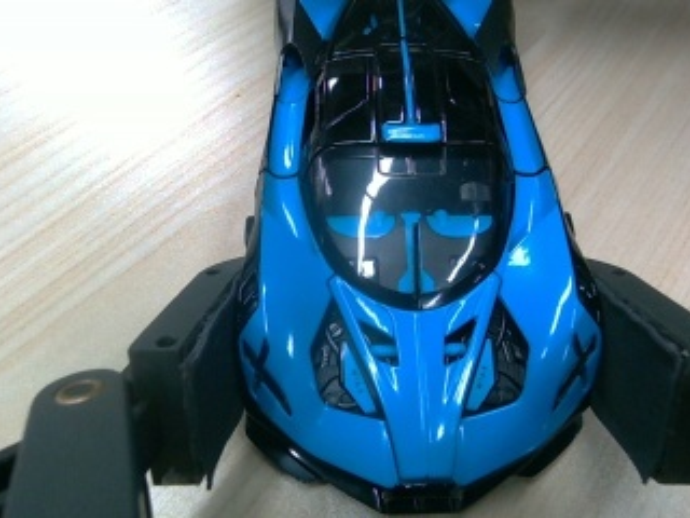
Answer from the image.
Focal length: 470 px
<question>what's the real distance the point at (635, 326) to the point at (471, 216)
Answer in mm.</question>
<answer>about 36 mm</answer>
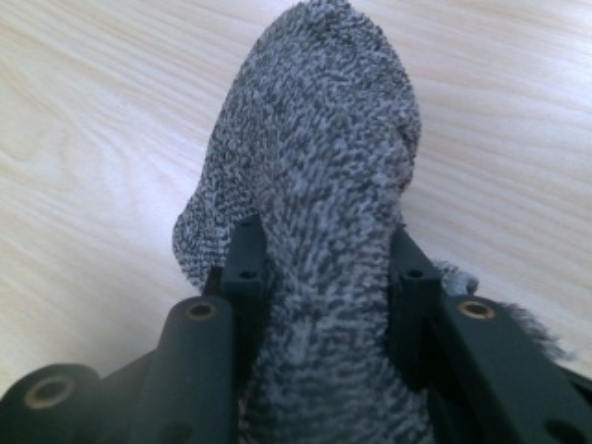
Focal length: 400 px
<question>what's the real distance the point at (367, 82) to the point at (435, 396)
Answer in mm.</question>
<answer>about 63 mm</answer>
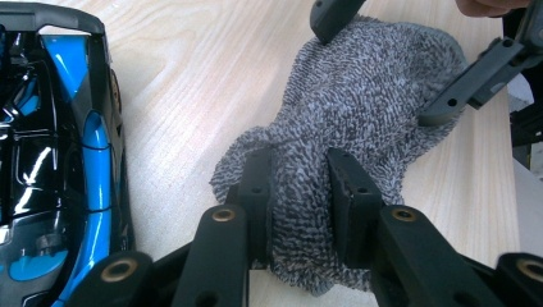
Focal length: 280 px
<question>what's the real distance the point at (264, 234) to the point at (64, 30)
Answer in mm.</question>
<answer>about 122 mm</answer>
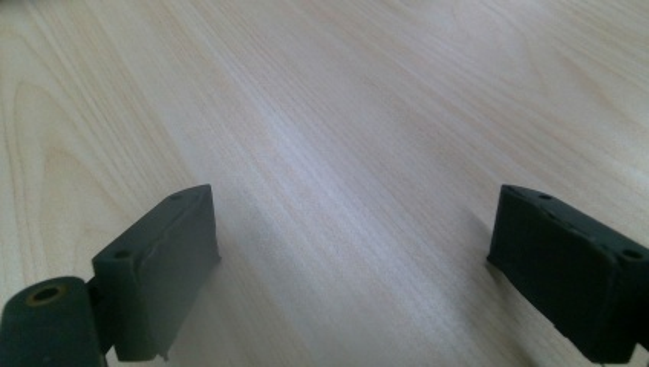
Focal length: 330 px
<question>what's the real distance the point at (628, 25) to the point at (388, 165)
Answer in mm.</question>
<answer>about 137 mm</answer>
